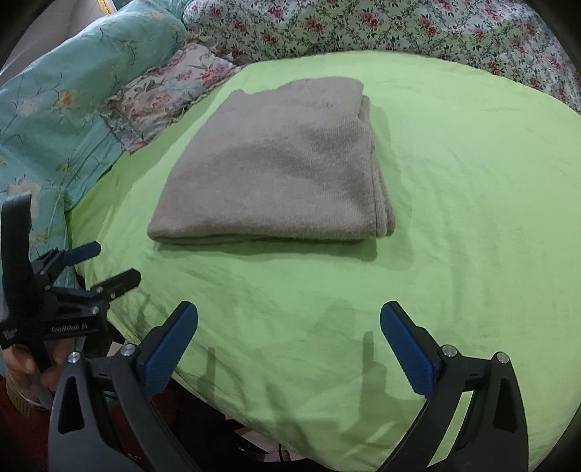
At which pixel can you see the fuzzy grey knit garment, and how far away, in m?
(279, 174), 0.187 m

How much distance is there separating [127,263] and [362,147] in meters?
0.299

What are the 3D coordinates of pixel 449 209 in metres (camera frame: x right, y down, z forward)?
(0.136, -0.025, 0.153)

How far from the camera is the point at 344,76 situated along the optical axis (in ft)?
1.134

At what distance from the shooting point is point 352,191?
0.160 metres

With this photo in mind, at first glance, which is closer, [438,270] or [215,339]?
[438,270]

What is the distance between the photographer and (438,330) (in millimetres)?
110

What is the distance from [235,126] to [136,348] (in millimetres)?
234

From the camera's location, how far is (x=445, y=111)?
23.0cm

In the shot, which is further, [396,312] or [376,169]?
[376,169]

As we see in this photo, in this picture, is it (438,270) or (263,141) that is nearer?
(438,270)

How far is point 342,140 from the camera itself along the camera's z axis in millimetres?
173

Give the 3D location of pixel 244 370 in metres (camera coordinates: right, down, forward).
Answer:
(-0.030, 0.090, 0.133)

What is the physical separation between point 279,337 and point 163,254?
0.525 feet

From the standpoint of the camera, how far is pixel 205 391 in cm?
13.3

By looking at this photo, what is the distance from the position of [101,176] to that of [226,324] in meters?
0.589

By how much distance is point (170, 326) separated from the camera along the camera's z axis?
0.268 feet

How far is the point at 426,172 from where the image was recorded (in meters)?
0.183
